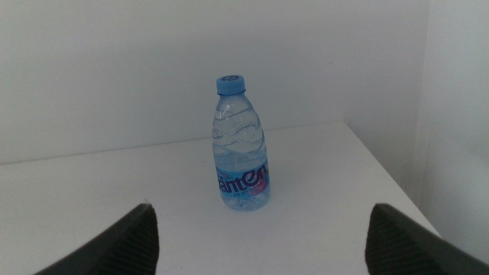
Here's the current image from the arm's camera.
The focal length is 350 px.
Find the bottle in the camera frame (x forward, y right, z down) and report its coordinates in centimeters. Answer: (39.4, -0.6, 0.9)
